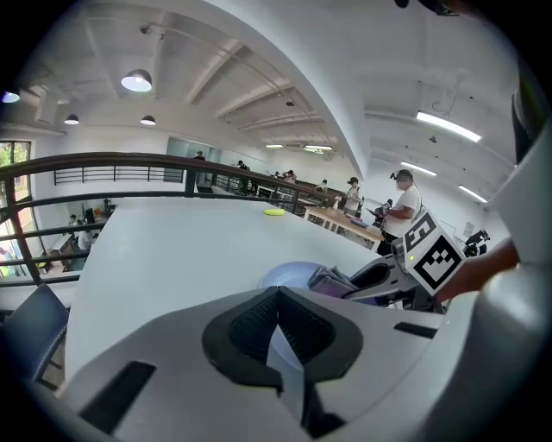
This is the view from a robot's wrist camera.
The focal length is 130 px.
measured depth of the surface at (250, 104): 3.7 metres.
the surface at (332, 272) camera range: 0.2 metres.
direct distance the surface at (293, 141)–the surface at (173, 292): 6.6 metres.
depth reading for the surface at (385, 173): 4.3 metres.
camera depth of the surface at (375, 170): 4.5 metres.
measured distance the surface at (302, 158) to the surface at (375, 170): 3.4 metres.
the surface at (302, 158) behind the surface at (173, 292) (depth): 5.8 metres.
